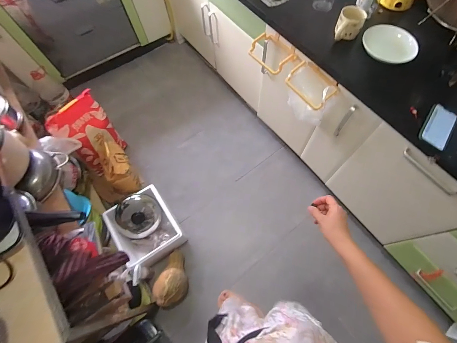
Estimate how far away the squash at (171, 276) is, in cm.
119.8
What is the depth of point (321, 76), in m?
0.90
